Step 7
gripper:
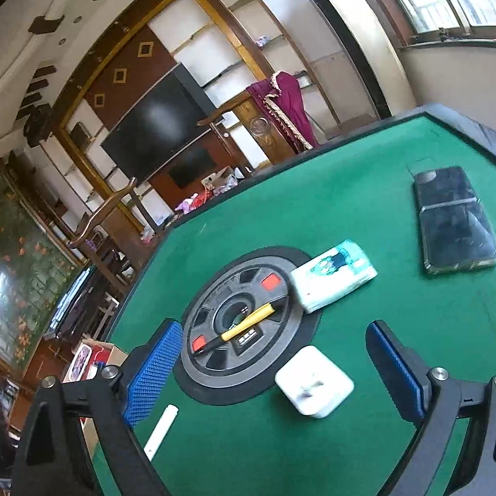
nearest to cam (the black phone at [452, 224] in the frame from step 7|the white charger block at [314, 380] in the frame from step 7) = white charger block
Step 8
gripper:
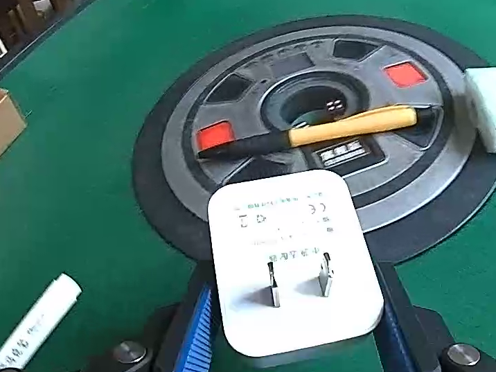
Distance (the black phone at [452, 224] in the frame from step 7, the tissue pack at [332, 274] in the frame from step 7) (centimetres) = 14.4
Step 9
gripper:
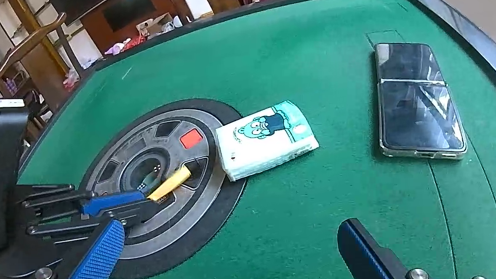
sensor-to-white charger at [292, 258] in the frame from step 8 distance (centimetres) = 10.7
